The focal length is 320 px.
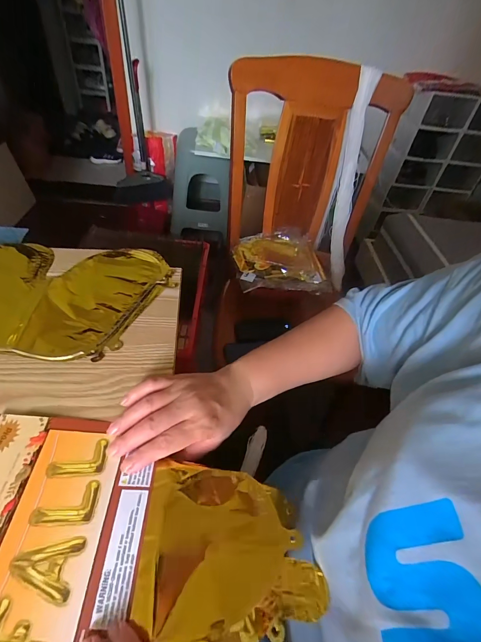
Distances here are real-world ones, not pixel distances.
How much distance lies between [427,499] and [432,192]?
2.556 metres

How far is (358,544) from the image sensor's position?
216mm

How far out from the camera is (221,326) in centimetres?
106.3

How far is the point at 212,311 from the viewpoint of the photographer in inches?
40.95

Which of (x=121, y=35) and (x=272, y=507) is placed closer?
(x=272, y=507)

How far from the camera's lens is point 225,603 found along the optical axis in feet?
0.771

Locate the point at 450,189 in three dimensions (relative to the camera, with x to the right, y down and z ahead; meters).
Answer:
(1.436, -0.898, 2.247)

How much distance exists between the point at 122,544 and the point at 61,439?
0.374 feet

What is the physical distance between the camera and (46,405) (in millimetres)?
323

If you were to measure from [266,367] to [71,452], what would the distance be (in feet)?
0.707

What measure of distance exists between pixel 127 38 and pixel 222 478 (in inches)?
66.30

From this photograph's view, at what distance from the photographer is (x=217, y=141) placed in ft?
5.522

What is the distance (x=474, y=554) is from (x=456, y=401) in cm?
8.8

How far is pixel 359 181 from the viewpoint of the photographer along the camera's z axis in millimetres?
1020

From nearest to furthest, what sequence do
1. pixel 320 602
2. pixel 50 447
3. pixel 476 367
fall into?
1. pixel 476 367
2. pixel 320 602
3. pixel 50 447

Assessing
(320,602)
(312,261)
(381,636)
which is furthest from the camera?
(312,261)

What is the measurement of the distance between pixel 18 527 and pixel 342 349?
367mm

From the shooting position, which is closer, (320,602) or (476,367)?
(476,367)

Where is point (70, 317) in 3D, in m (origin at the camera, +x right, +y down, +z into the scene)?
(-0.219, -0.004, 0.405)

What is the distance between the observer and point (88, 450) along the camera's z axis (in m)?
0.295

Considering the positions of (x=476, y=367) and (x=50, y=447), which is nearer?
(x=476, y=367)

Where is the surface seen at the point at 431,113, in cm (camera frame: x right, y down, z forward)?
(116.1, -125.7, 201.4)

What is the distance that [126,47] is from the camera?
133.1 centimetres
